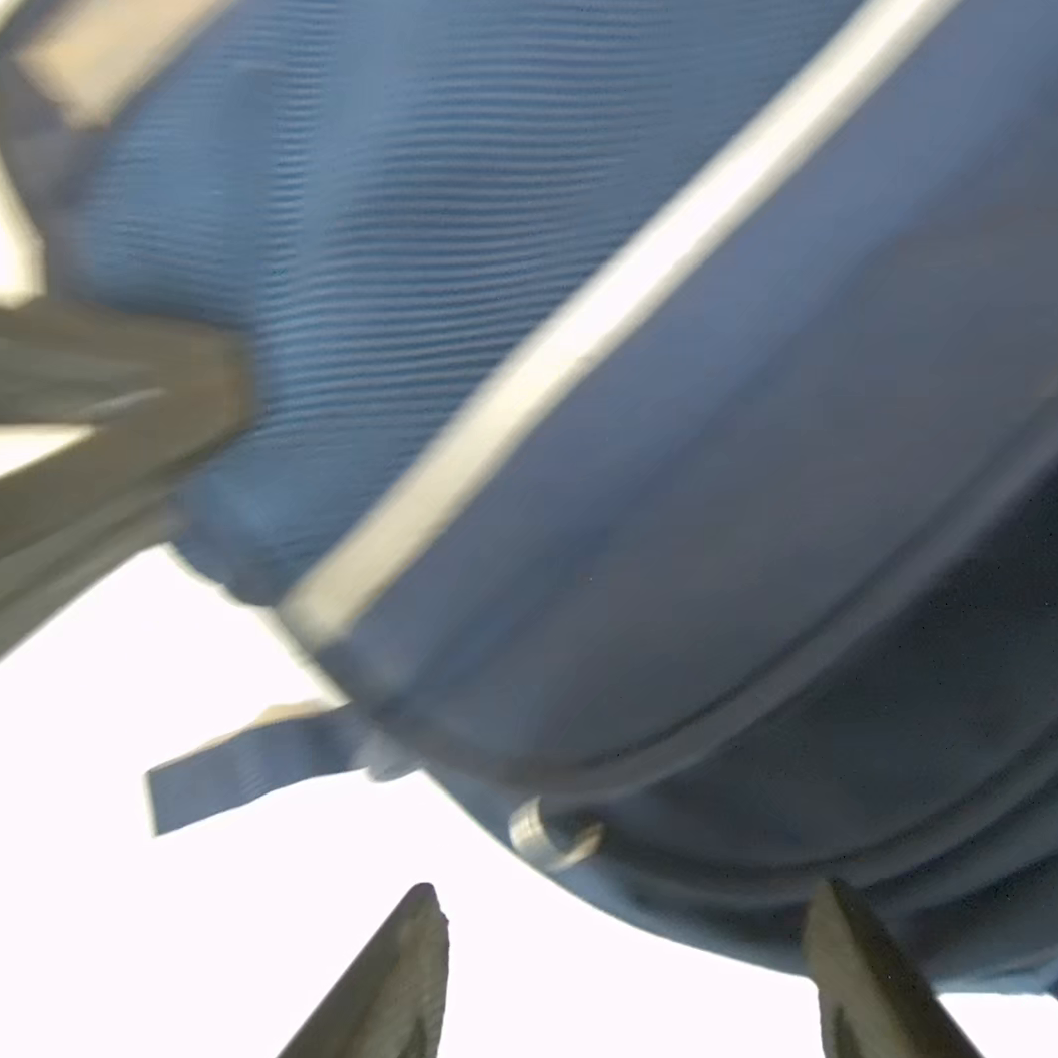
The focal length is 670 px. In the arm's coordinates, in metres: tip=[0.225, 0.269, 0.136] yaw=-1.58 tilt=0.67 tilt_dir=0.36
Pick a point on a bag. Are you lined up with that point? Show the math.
Bag: at (664, 363)
Spot straight below the gripper: (730, 761)
Offset right in the image ≈ 0.008 m, after correcting for the viewing angle (in raw pixels, the point is left of the landing spot)
Offset up in the image ≈ 0.074 m
Image right, in the arm's axes = (cos(yaw), sin(yaw)) = (cos(-1.58), sin(-1.58)) = (-0.009, -1.000)
Image up, in the arm's axes = (-sin(yaw), cos(yaw)) = (1.000, -0.009)
Move = offset right × image right + offset up × image up = 0.008 × (-0.009, -1.000) + 0.074 × (1.000, -0.009) = (0.074, -0.009) m
New position = tip + move = (0.225, 0.269) + (0.074, -0.009) = (0.299, 0.260) m
Distance to move = √(0.074² + (-0.009)²) = 0.075 m
Lined up (within 0.02 m)? 0.075 ≥ 0.02, so no
